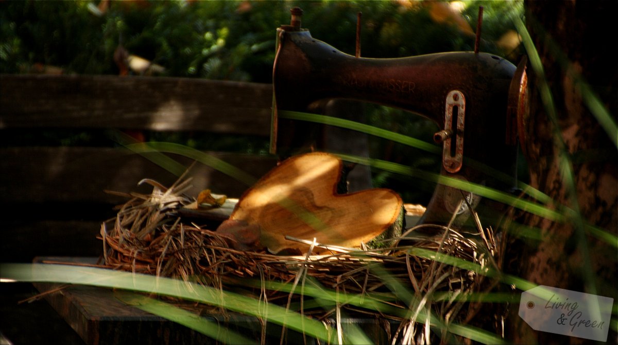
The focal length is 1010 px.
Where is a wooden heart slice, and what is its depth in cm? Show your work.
Position in the image: (315, 206)
Endpoints: (238, 201), (400, 212)
Size in pixels = sqrt((400 - 238)**2 + (212 - 201)**2) = 162 px
Real size ~ 20.0 cm
Distance = focal length * real size / size in pixels = 1010 * 20.0 / 162 = 124.7 cm
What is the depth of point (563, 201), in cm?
82.3
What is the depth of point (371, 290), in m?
1.068
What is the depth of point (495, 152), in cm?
126.2
